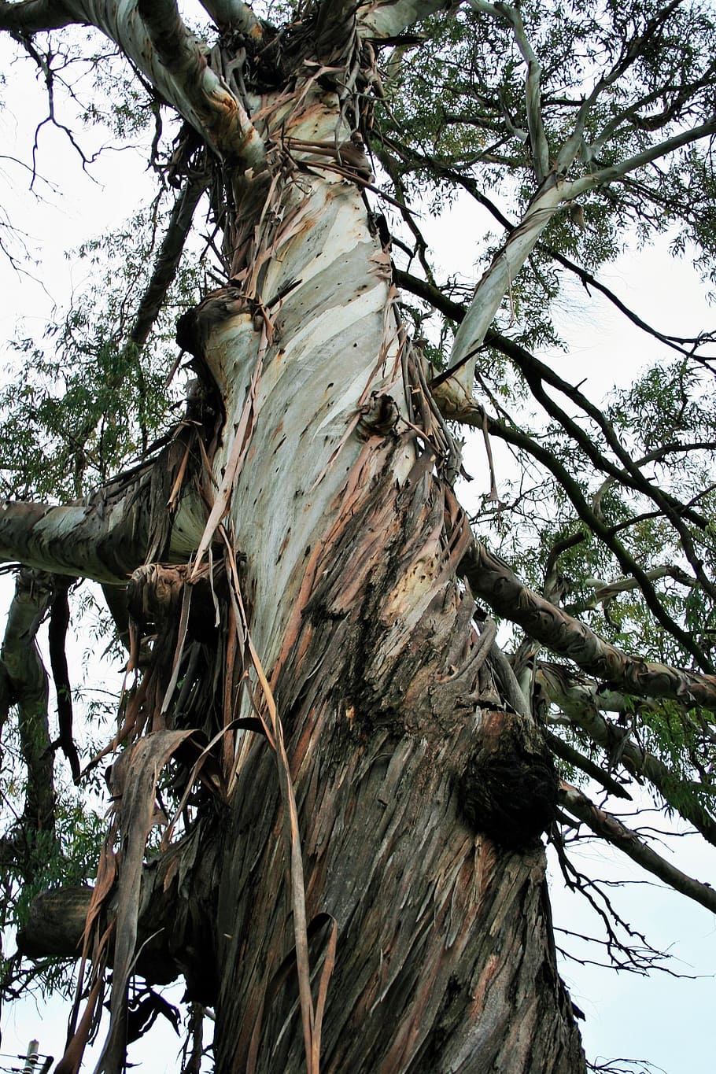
distance from camera to the knot on trunk located at x=509, y=782 (m): 3.1
the thick branch located at x=156, y=918 to the knot on trunk located at x=509, y=782 straight line (m): 0.9
which farther pixel x=363, y=345 or the thick branch located at x=156, y=918: pixel x=363, y=345
viewer distance to pixel x=271, y=263 (m): 4.6
larger camera distance pixel x=182, y=526 or pixel x=378, y=632: pixel x=182, y=526
estimated 3D distance, pixel x=378, y=632 to pixel x=182, y=526 (m): 1.3
